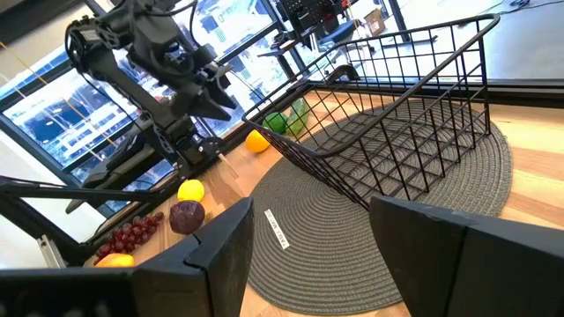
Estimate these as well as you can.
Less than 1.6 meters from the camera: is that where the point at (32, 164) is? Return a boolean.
False
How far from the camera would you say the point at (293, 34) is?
It's about 2.62 meters away.
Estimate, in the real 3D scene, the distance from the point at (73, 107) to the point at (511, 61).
roughly 4.41 meters
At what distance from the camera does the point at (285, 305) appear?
Approximately 0.29 meters.
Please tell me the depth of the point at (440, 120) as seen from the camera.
Approximately 0.40 meters.
